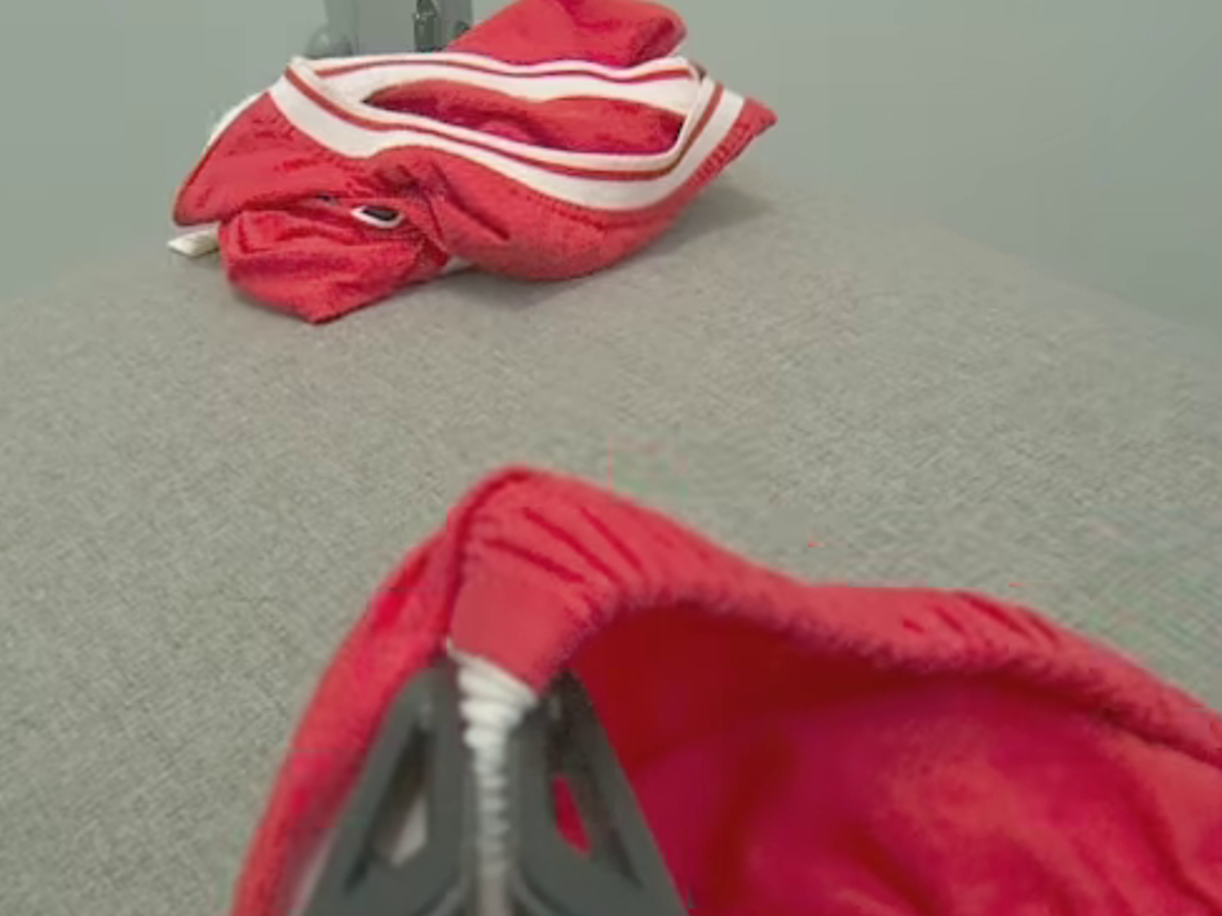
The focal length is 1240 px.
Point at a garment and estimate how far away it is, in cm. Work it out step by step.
Location: (508, 151)
Opposite edges: (217, 238), (713, 81)
Span in pixels = √((713 - 217)² + (238 - 81)²) = 520 px
Real span ≈ 17.6 cm
Depth = focal length · real span / span in pixels = 1240 · 17.6 / 520 = 42.0 cm
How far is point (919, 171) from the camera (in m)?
0.753
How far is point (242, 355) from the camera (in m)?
0.386
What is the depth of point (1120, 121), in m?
0.638
